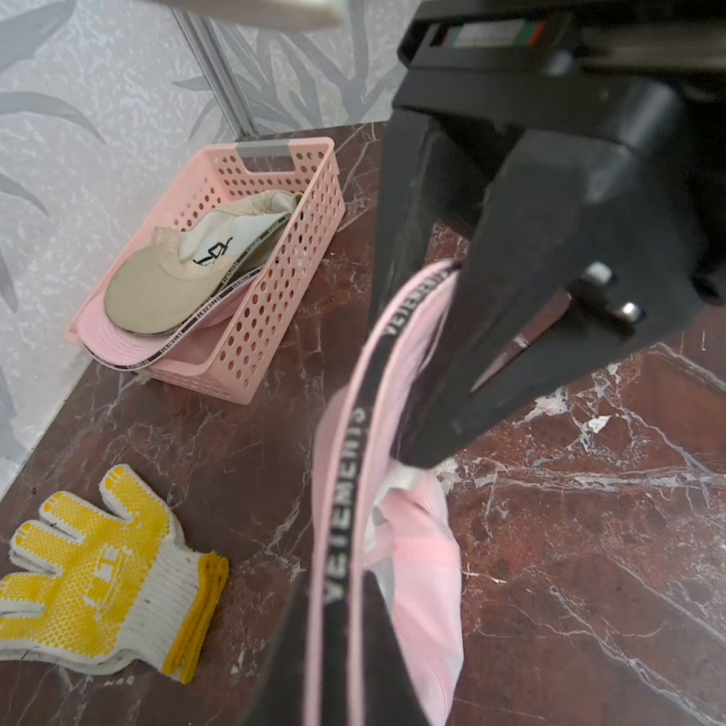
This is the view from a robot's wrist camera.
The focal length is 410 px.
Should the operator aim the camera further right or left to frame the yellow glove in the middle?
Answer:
left
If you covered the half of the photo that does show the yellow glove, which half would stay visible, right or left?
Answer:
right
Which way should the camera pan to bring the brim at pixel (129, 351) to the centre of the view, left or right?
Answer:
left
